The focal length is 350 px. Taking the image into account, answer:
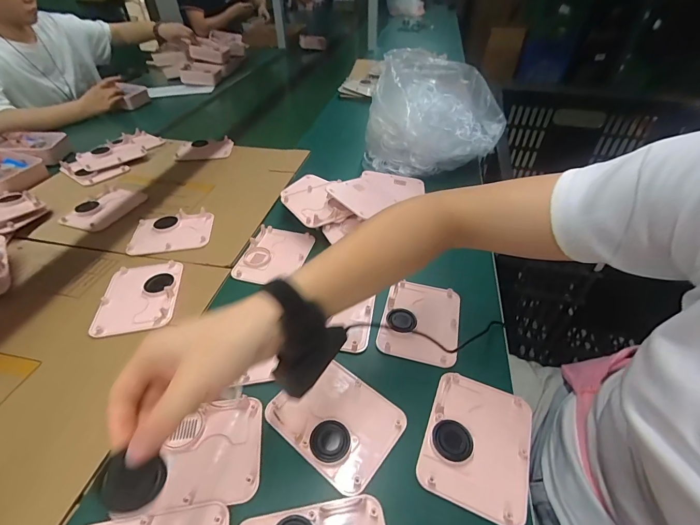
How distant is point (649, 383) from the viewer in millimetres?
241

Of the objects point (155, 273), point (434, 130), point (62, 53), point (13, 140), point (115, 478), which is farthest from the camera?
point (62, 53)

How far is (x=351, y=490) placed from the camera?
1.027ft

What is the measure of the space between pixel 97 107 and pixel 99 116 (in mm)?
29

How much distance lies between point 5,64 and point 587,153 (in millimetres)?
1729

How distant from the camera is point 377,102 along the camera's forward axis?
2.281 feet

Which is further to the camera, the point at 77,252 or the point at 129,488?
the point at 77,252

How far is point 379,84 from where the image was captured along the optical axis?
691 mm

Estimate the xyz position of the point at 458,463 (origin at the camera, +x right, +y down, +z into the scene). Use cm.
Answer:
(10.3, 19.0, 32.9)

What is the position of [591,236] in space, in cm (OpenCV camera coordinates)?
(17.5, -1.9, 25.2)

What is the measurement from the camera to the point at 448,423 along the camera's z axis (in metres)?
0.353

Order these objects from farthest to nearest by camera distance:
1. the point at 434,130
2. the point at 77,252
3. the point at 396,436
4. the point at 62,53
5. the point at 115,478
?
the point at 62,53 > the point at 434,130 > the point at 77,252 > the point at 396,436 > the point at 115,478

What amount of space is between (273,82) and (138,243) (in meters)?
1.330

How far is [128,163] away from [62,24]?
851mm

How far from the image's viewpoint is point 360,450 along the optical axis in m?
0.339

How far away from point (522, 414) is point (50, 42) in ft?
5.357

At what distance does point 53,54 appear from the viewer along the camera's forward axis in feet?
3.728

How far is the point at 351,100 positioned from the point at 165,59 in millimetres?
832

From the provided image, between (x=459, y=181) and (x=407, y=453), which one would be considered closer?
(x=407, y=453)

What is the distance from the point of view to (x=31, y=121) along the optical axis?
3.201 ft

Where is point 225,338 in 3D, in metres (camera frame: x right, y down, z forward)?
(-0.084, 0.051, 0.234)

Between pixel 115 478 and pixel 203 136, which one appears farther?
pixel 203 136

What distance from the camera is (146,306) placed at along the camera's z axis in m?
0.461
